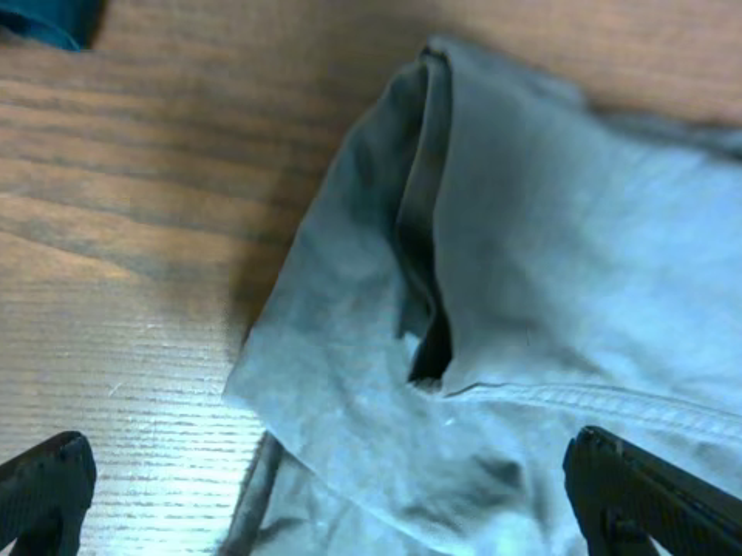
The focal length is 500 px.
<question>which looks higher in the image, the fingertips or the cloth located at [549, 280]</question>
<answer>The cloth located at [549, 280] is higher in the image.</answer>
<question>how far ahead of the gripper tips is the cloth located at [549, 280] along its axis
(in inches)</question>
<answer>About 4 in, forward only.</answer>
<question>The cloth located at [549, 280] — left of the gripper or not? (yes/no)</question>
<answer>No</answer>
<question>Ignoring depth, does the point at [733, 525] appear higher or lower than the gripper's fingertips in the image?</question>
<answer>In the image, the point at [733, 525] appears lower than the gripper's fingertips.</answer>
